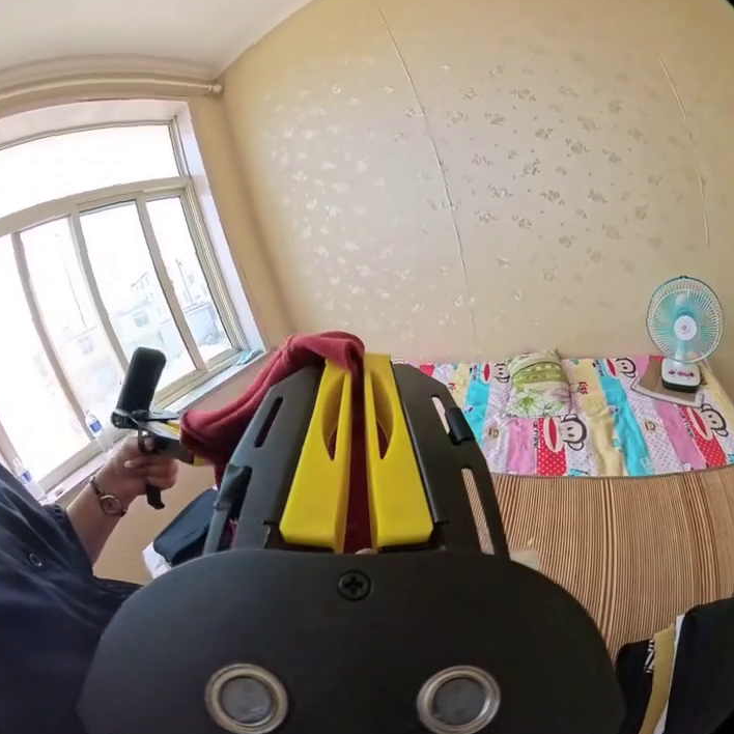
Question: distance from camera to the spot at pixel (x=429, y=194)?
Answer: 148.1 cm

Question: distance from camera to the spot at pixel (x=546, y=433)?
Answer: 112.8 cm

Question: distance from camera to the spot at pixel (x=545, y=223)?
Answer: 126.9 cm

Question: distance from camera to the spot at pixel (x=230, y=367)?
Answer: 210.8 cm

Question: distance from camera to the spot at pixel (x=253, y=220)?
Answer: 208.3 cm

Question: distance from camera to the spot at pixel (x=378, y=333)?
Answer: 206.2 cm

